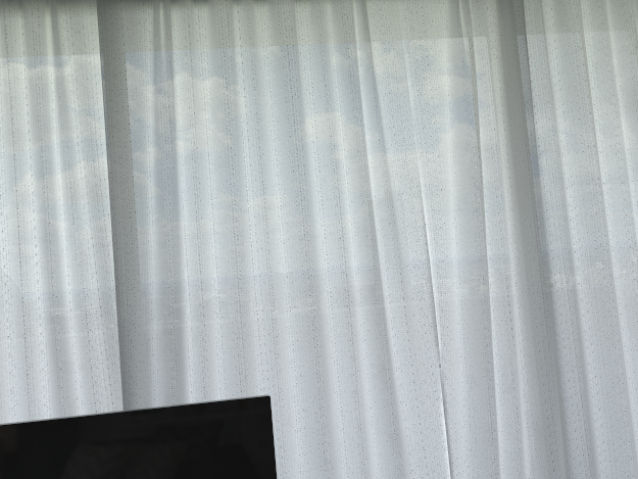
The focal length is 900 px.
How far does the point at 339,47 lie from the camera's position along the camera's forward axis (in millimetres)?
3224

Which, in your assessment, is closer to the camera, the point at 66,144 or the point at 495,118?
the point at 66,144

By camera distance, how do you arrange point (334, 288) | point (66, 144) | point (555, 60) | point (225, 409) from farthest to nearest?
point (555, 60) → point (334, 288) → point (66, 144) → point (225, 409)

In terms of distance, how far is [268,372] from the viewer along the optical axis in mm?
3137

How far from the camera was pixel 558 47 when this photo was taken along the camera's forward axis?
343 centimetres

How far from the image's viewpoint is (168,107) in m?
3.04

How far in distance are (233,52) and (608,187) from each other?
4.94ft

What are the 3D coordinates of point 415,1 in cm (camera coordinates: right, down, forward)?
(36, -88, 330)

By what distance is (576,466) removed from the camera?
3.36 m

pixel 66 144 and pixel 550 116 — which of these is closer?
pixel 66 144

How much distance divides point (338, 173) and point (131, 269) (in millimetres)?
795

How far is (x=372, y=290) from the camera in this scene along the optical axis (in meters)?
3.19

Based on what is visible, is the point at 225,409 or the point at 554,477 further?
the point at 554,477

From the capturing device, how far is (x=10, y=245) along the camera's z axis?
3019mm

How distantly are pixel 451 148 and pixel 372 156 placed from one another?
313 mm

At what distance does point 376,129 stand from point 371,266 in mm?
488

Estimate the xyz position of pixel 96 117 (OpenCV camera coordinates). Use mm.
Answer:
(-769, -418, 3059)

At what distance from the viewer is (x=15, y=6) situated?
9.93ft

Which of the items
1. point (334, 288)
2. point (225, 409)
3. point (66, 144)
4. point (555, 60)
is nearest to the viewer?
point (225, 409)

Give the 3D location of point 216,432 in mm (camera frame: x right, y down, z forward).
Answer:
(-198, 371, 1771)

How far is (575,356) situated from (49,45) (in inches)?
85.8

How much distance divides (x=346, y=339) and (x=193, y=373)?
54 centimetres

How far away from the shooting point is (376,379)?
10.5ft
